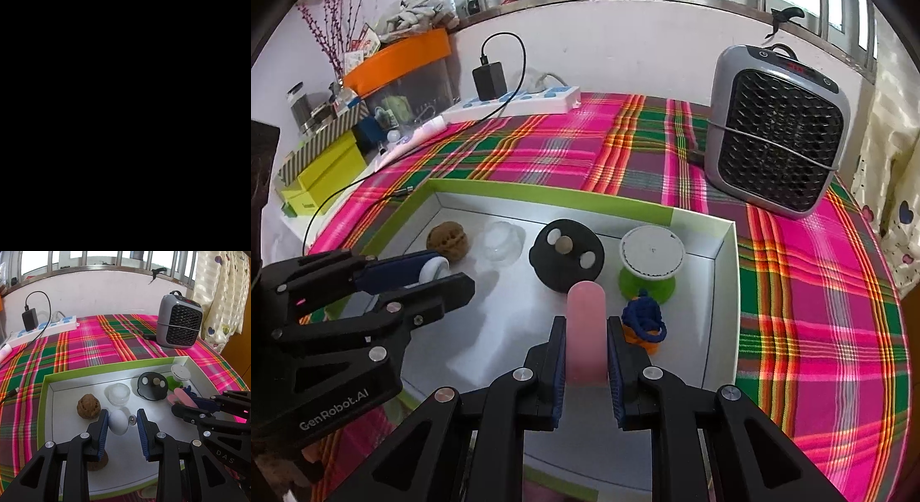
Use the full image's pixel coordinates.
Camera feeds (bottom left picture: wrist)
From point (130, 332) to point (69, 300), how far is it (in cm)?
30.0

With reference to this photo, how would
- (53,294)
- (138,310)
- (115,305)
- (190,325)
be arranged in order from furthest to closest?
(138,310) → (115,305) → (53,294) → (190,325)

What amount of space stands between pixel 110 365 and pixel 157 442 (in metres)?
0.113

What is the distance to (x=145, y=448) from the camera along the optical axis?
0.233ft

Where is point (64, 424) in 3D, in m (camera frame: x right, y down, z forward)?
(-0.075, 0.059, 0.124)

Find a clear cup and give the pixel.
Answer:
(119,394)

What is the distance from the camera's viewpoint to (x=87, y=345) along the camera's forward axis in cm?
24.6

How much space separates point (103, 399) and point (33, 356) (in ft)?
0.675

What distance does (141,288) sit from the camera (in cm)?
42.1

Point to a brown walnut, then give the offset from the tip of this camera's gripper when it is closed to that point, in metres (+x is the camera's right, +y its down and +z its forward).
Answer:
(88, 408), offset (-0.036, -0.006, -0.007)

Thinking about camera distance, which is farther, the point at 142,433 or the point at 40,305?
the point at 40,305

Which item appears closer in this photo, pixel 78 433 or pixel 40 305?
pixel 78 433

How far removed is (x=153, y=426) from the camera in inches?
3.43

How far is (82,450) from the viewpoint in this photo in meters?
0.061

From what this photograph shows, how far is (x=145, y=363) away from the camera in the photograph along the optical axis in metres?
0.177

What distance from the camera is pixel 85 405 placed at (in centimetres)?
12.2

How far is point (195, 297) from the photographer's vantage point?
17.90 inches

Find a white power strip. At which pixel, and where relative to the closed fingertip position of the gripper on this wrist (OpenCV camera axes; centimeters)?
(46, 332), offset (-22.1, -17.3, 14.4)

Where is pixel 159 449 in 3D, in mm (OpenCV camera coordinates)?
(22, 48, 65)
